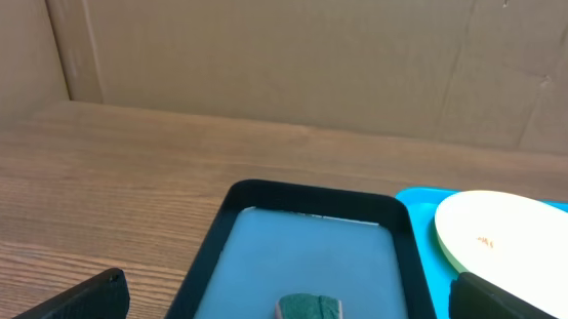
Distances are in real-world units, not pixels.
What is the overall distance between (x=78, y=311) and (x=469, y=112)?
0.62 metres

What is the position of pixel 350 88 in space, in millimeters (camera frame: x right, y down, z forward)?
(114, -122, 576)

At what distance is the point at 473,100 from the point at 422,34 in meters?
0.14

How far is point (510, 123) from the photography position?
1.835ft

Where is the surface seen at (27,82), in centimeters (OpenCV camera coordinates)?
(-44.9, -13.4, 59.0)

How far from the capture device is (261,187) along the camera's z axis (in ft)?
1.21

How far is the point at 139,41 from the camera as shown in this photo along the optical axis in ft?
1.96

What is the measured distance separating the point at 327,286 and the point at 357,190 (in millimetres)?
173

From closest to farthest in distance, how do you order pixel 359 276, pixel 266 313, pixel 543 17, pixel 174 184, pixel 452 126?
pixel 266 313 < pixel 359 276 < pixel 174 184 < pixel 543 17 < pixel 452 126

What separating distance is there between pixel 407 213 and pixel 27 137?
22.39 inches

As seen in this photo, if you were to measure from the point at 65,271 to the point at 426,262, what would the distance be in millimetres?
339

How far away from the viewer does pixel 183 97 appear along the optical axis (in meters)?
0.64

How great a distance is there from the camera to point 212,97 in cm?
62.6

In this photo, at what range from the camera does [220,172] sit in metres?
0.46

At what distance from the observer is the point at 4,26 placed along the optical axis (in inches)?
21.31

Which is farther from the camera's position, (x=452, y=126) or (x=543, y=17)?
(x=452, y=126)

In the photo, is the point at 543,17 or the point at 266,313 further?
the point at 543,17

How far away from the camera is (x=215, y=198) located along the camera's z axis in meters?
0.41

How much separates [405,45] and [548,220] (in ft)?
1.04

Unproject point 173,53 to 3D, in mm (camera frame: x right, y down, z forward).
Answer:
(-195, -187, 597)

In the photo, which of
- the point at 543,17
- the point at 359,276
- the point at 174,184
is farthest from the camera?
the point at 543,17

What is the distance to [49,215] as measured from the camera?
14.37 inches

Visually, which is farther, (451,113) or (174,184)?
(451,113)
